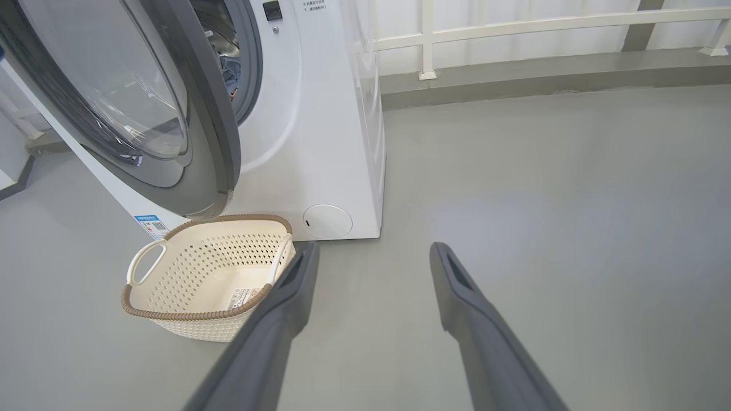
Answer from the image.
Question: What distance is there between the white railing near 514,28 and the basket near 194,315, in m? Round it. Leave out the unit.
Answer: 1.26

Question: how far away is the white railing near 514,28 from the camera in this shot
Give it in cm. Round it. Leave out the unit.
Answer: 98

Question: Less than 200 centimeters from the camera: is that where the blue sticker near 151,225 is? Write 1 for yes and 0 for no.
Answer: 1

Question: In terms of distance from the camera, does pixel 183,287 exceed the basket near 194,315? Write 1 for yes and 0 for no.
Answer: 1

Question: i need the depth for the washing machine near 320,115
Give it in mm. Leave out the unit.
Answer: 429

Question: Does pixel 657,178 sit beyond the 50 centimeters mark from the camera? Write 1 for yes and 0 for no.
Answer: 1

